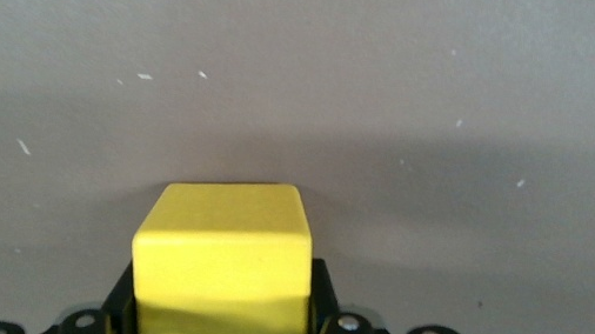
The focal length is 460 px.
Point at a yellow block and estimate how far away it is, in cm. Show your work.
Position in the image: (220, 251)
Endpoints: (134, 288), (309, 288)
Size in pixels = 309 − 134 = 175 px
Physical size ≈ 4.9 cm
Depth = focal length × physical size / size in pixels = 460 × 4.9 / 175 = 12.9 cm
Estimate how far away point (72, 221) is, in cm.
17.6
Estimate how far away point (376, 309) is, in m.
0.183
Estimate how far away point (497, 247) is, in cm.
18.0
